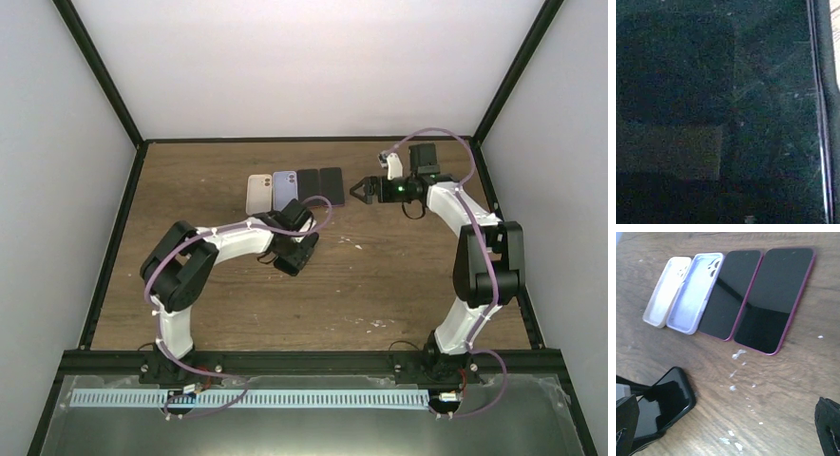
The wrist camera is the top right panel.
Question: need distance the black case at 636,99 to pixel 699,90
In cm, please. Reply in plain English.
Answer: Taking depth into account, the black case at 636,99 and pixel 699,90 are 1.2 cm apart.

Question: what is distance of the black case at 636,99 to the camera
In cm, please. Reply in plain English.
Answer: The camera is separated from the black case at 636,99 by 8.1 cm.

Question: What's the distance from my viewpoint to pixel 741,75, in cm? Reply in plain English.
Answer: The camera sees pixel 741,75 at a depth of 8.3 cm.

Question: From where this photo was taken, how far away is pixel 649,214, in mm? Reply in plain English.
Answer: From where the picture was taken, pixel 649,214 is about 82 mm away.

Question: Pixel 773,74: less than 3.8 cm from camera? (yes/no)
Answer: No

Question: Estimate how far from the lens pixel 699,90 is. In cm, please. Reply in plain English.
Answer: Looking through the camera, pixel 699,90 is about 8.2 cm away.

